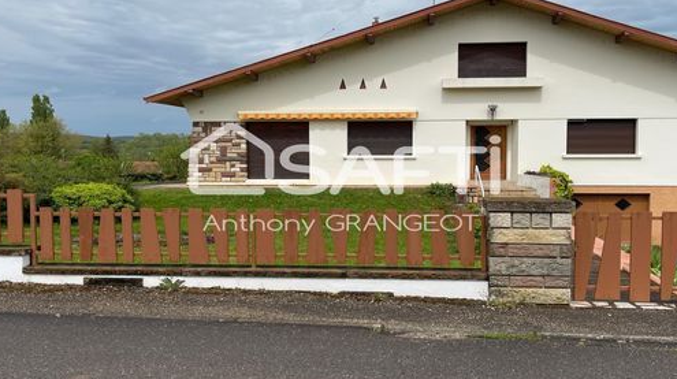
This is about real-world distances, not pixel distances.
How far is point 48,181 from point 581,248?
10.2 metres

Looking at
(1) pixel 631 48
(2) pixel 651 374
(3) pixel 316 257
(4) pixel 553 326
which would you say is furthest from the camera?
(1) pixel 631 48

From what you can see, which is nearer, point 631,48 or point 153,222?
point 153,222

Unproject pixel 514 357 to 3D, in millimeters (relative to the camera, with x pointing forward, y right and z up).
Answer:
(4482, 1442, -1372)

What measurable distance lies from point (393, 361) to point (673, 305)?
334cm

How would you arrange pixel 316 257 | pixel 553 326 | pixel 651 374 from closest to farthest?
pixel 651 374
pixel 553 326
pixel 316 257

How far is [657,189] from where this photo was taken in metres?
15.1

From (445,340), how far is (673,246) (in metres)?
2.80

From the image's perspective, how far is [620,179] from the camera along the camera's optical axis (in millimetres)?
15155

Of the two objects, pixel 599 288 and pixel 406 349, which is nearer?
pixel 406 349

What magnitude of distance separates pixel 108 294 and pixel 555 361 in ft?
15.4

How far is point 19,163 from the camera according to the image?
468 inches

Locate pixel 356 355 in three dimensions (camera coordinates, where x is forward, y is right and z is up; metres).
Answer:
(4.54, 0.15, -1.37)

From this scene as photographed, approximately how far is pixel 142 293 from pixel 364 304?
99.1 inches

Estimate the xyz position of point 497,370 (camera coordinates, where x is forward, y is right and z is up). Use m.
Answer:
(4.22, 1.22, -1.38)

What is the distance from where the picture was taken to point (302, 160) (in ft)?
53.0

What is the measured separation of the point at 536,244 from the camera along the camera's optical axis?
579cm

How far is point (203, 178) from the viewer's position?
637 inches

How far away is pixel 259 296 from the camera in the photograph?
6084 mm

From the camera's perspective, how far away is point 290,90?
15.8 m

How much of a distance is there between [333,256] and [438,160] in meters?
10.1

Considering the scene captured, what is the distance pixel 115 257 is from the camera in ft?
21.2

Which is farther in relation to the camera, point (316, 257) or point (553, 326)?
point (316, 257)
